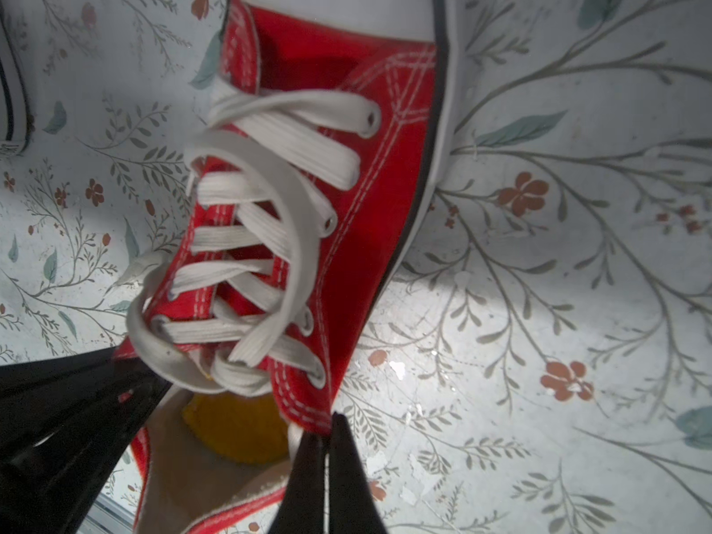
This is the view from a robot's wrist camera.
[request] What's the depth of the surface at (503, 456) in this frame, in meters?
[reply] 0.150 meters
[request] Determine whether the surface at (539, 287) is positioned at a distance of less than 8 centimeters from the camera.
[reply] no
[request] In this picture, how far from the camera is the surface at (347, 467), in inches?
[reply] 2.8 inches
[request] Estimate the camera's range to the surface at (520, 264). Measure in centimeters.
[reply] 12.9 centimeters
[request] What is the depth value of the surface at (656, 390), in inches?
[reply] 5.0 inches
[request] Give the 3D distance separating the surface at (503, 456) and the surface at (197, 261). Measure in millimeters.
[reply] 159 millimeters
